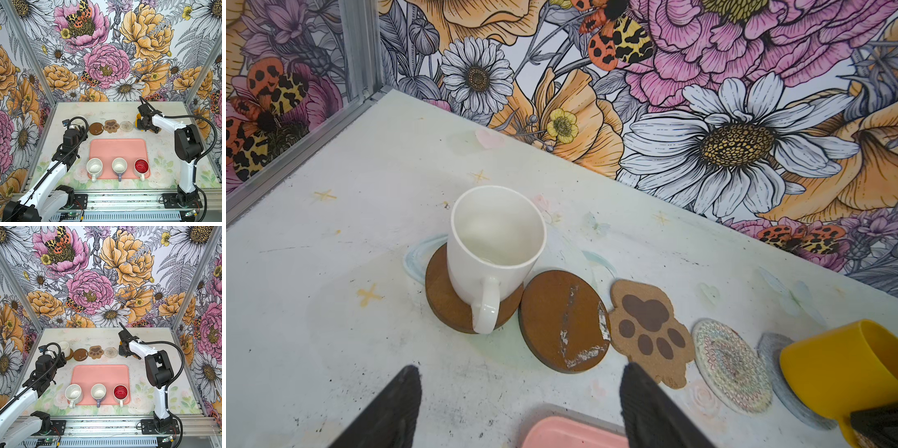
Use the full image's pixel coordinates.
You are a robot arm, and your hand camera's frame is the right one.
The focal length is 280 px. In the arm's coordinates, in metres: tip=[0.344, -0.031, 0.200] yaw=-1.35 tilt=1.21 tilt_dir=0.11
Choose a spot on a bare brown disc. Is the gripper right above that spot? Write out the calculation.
Bare brown disc: at (564, 323)
Where the gripper would land: (454, 447)
Gap right in the image ≈ 0.103 m
Gap up in the image ≈ 0.103 m
Image right, in the arm's axes = (cos(yaw), sin(yaw)) = (cos(-1.35), sin(-1.35)) = (0.219, -0.976)
Image up, in the arm's axes = (-sin(yaw), cos(yaw)) = (0.976, 0.219)
Move = gap right × image right + gap up × image up = 0.103 × (0.219, -0.976) + 0.103 × (0.976, 0.219) = (0.123, -0.078) m
New position = tip + move = (0.344, -0.031) + (0.123, -0.078) = (0.467, -0.109) m
Distance to move = √(0.123² + (-0.078)²) = 0.146 m
Lined up (within 0.02 m)? 0.146 ≥ 0.02, so no
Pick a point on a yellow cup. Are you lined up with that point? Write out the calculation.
Yellow cup: at (848, 371)
Where the gripper would land: (454, 447)
Gap right in the image ≈ 0.398 m
Gap up in the image ≈ 0.061 m
Image right, in the arm's axes = (cos(yaw), sin(yaw)) = (cos(-1.35), sin(-1.35)) = (0.219, -0.976)
Image up, in the arm's axes = (-sin(yaw), cos(yaw)) = (0.976, 0.219)
Move = gap right × image right + gap up × image up = 0.398 × (0.219, -0.976) + 0.061 × (0.976, 0.219) = (0.147, -0.375) m
New position = tip + move = (0.344, -0.031) + (0.147, -0.375) = (0.491, -0.406) m
Distance to move = √(0.147² + (-0.375)²) = 0.403 m
Lined up (within 0.02 m)? 0.403 ≥ 0.02, so no
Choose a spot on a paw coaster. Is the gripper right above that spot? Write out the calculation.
Paw coaster: at (646, 328)
Where the gripper would land: (454, 447)
Gap right in the image ≈ 0.215 m
Gap up in the image ≈ 0.114 m
Image right, in the arm's axes = (cos(yaw), sin(yaw)) = (cos(-1.35), sin(-1.35)) = (0.219, -0.976)
Image up, in the arm's axes = (-sin(yaw), cos(yaw)) = (0.976, 0.219)
Move = gap right × image right + gap up × image up = 0.215 × (0.219, -0.976) + 0.114 × (0.976, 0.219) = (0.158, -0.185) m
New position = tip + move = (0.344, -0.031) + (0.158, -0.185) = (0.502, -0.216) m
Distance to move = √(0.158² + (-0.185)²) = 0.243 m
Lined up (within 0.02 m)? 0.243 ≥ 0.02, so no
